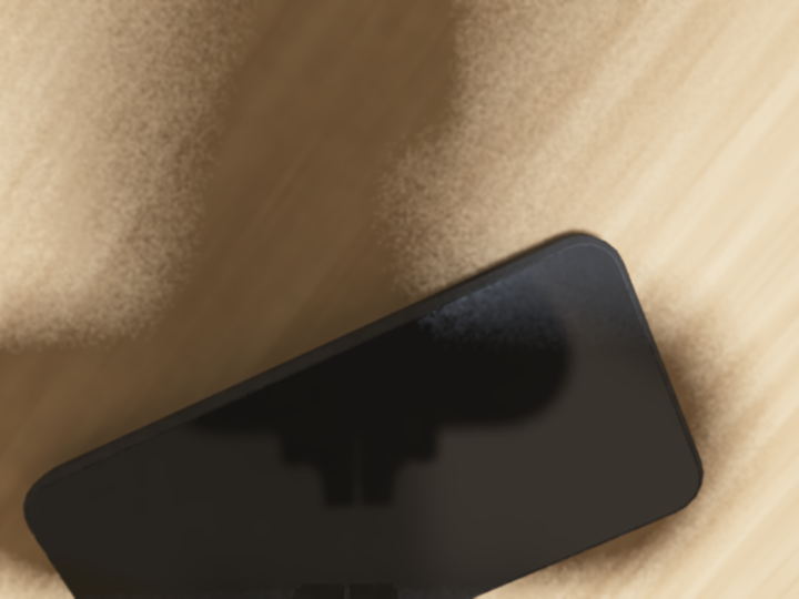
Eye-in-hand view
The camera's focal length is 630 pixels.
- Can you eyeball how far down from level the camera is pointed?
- 78°.
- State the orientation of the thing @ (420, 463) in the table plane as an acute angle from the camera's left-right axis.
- 25°.
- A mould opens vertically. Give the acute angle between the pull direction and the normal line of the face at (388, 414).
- 0°.
